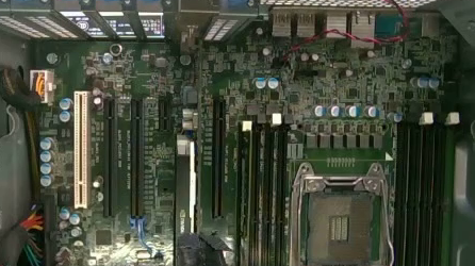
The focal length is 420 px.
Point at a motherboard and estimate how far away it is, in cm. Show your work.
Location: (256, 144)
Edge pixels: (40, 154), (446, 160)
Span in the image = sqrt((446 - 40)^2 + (160 - 154)^2) = 406 px
Real span: about 31.0 cm
Depth = focal length * real span / span in the image = 420 * 31.0 / 406 = 32.1 cm
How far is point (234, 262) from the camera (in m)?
0.322
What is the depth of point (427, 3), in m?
0.271
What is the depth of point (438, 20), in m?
0.297
